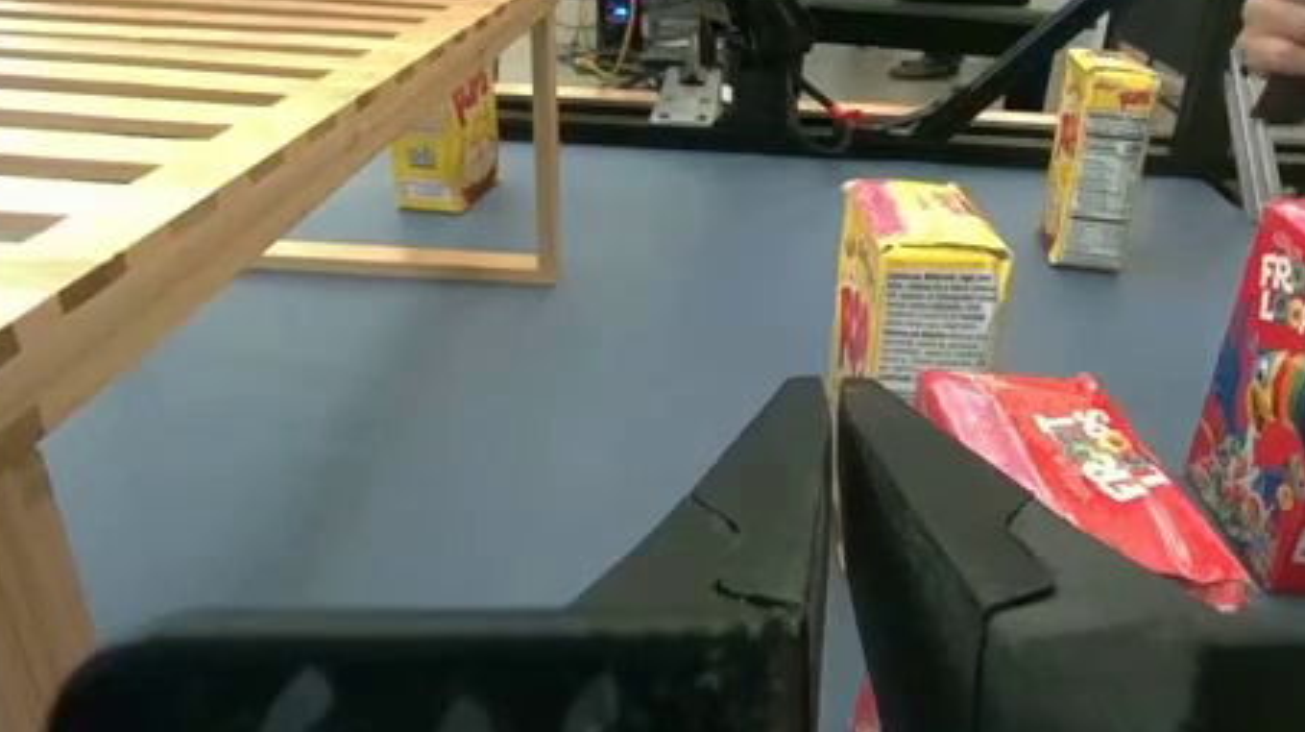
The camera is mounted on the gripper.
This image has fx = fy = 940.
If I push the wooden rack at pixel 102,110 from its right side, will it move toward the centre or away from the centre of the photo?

away from the centre

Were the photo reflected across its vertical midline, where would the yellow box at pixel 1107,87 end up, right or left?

left

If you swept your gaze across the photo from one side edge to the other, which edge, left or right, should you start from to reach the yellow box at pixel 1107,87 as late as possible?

left

